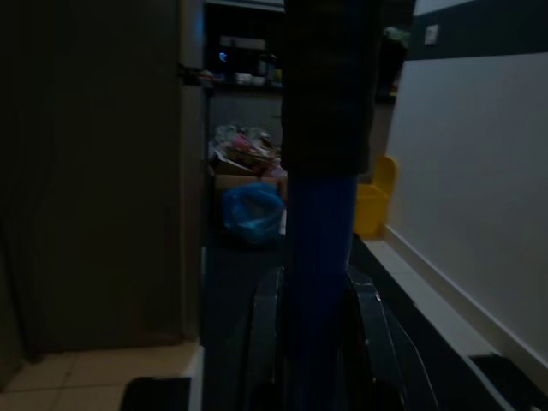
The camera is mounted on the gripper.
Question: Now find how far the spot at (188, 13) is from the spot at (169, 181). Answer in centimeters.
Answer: Roughly 44.2 centimeters.

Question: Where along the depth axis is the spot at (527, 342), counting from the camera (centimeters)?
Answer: Roughly 117.6 centimeters.

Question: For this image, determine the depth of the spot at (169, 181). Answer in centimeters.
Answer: Roughly 95.1 centimeters.

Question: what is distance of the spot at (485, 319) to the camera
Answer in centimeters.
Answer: Roughly 133.5 centimeters.

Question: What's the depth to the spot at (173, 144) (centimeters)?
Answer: Roughly 92.2 centimeters.

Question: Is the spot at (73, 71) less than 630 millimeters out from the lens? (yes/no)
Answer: No.

